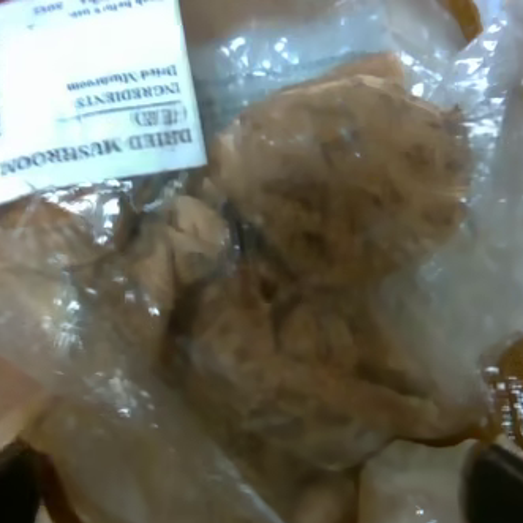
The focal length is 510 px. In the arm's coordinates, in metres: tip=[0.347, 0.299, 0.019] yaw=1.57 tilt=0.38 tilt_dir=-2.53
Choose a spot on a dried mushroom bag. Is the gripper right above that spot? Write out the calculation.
Dried mushroom bag: at (321, 270)
Going straight down, the gripper lands at: (255, 458)
Error right in the image ~ 0.012 m
Error up in the image ~ 0.037 m
Image right, in the arm's axes = (cos(yaw), sin(yaw)) = (cos(1.57), sin(1.57)) = (0.001, 1.000)
Image up, in the arm's axes = (-sin(yaw), cos(yaw)) = (-1.000, 0.001)
Move = error right * image right + error up * image up = 0.012 * (0.001, 1.000) + 0.037 * (-1.000, 0.001) = (-0.037, 0.012) m
Target = tip + move = (0.347, 0.299) + (-0.037, 0.012) = (0.310, 0.311) m
Length of the move = sqrt((-0.037)**2 + 0.012**2) = 0.039 m
Lined up (within 0.02 m)? 0.039 >= 0.02, so no
